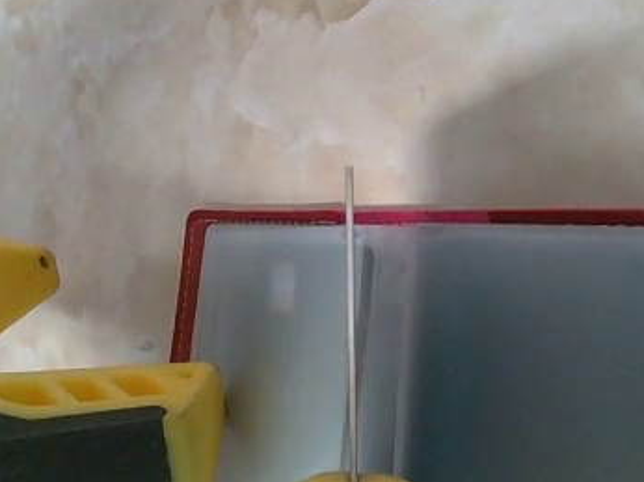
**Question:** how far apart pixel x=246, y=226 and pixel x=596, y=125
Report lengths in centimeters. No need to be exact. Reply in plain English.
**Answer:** Somewhere around 9 centimeters.

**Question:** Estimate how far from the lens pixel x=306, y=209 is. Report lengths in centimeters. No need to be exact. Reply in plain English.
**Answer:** Roughly 17 centimeters from the viewpoint.

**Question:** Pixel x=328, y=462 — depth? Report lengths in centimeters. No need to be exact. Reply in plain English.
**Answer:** About 15 centimeters.

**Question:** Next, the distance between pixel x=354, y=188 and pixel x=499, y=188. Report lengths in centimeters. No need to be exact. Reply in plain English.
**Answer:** Around 4 centimeters, point to point.

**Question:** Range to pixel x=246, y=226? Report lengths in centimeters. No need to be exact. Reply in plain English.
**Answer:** I'd say 19 centimeters.

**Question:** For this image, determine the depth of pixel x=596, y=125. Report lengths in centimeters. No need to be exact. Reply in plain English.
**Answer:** It's about 12 centimeters away.

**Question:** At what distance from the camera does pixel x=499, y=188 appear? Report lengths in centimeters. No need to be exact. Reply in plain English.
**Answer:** It's about 14 centimeters away.

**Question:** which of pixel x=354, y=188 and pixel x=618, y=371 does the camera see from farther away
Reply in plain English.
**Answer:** I think pixel x=354, y=188.

